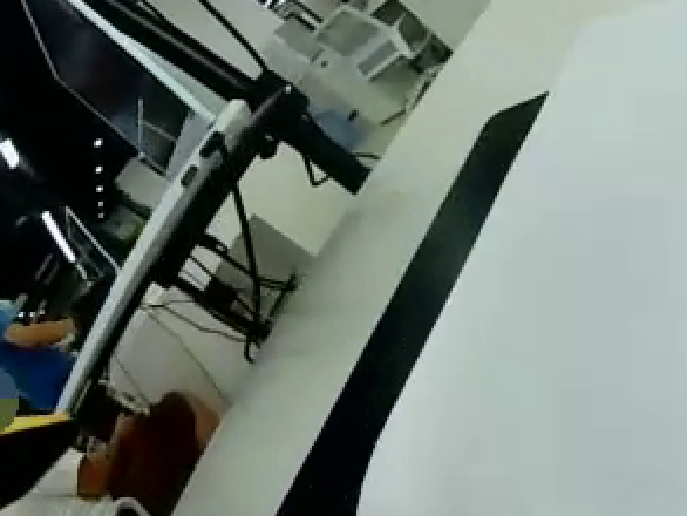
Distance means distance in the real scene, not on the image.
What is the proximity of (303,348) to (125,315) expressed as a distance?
0.129 metres

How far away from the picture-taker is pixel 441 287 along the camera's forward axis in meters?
0.232

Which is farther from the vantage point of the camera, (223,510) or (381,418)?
(223,510)

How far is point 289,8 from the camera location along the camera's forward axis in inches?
191.19

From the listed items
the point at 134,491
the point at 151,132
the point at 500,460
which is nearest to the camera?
the point at 500,460

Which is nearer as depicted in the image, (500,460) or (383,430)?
(500,460)

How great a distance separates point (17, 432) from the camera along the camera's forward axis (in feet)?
0.426

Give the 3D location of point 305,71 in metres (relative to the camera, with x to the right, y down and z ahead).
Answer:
(-0.279, -1.425, 3.577)

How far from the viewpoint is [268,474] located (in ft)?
0.830

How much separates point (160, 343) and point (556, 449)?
152.2 centimetres

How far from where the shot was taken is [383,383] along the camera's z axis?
0.721 feet

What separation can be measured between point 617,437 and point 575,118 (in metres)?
0.173

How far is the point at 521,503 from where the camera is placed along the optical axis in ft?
0.391

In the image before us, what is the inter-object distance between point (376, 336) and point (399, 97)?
127.09 inches

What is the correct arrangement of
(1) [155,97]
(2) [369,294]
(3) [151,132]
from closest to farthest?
(2) [369,294] → (1) [155,97] → (3) [151,132]

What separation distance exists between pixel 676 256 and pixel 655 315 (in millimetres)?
22

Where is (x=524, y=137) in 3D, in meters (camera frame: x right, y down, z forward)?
(0.100, -0.072, 0.264)

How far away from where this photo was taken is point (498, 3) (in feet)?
1.776

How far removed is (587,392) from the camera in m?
0.128

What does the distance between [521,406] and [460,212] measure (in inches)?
5.64

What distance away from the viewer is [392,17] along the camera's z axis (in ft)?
9.237

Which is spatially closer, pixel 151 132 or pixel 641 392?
pixel 641 392

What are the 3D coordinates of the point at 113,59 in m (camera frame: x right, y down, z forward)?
(-0.176, -0.164, 0.340)
